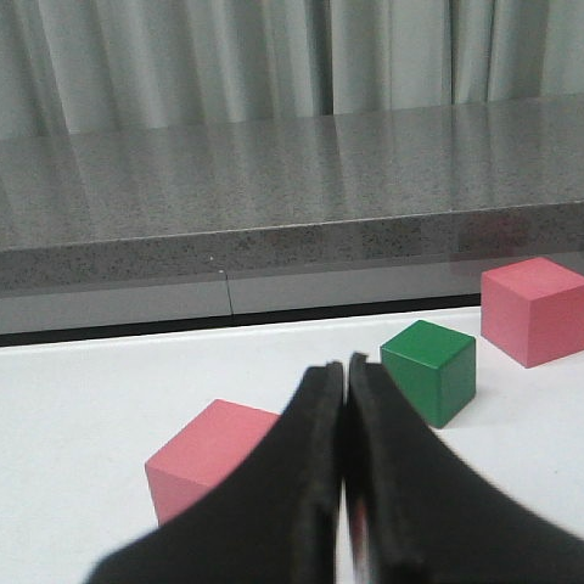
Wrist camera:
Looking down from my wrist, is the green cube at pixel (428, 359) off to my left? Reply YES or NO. NO
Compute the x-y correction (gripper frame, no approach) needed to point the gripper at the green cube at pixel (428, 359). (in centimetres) The gripper should go 6.0 cm to the right and 12.2 cm down.
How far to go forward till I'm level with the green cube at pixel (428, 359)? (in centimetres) It's 24.9 cm.
